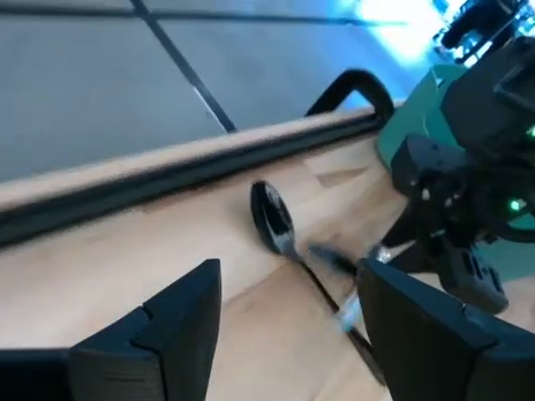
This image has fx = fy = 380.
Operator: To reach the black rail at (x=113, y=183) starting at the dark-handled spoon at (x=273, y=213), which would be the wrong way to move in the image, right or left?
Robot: Right.
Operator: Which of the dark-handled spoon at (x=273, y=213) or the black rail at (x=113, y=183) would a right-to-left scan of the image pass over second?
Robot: The black rail.
